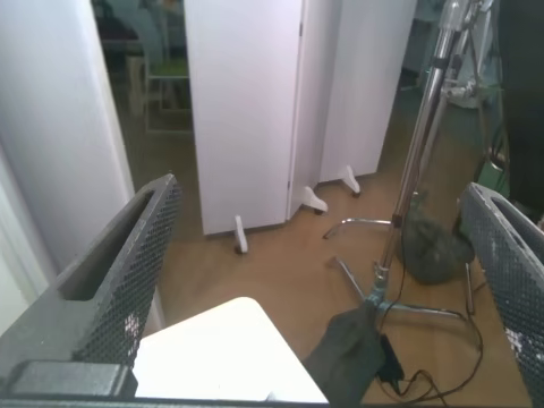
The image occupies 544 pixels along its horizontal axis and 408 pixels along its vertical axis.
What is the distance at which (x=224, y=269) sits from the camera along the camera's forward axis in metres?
1.599

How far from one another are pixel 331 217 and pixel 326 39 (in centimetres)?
85.6

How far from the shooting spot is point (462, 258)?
56.86 inches

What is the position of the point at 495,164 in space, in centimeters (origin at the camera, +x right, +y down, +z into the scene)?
(94.4, -16.5, 149.9)

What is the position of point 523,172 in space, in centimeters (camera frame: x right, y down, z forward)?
(89.3, -11.1, 125.7)

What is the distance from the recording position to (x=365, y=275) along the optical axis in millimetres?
1605

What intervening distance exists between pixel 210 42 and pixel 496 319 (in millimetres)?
1510

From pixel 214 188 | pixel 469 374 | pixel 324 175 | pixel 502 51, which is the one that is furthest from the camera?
pixel 324 175

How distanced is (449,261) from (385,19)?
3.645 ft

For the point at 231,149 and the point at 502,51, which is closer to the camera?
the point at 502,51

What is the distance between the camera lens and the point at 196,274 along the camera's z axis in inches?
61.87

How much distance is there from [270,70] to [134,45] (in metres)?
1.807

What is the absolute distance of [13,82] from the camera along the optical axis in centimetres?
85.6

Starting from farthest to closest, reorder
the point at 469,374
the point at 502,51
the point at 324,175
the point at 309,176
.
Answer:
the point at 324,175
the point at 309,176
the point at 469,374
the point at 502,51

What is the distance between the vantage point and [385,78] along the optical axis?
1840 millimetres

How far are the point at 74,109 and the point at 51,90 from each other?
5.9 centimetres

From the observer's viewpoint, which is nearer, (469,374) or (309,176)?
(469,374)

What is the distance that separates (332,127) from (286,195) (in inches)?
19.06

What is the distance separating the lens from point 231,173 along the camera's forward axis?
156.2 centimetres

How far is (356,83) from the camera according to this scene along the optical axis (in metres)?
1.804

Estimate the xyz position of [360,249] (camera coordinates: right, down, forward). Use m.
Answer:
(0.426, 0.219, 1.734)

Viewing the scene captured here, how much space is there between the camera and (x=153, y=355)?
0.518 metres
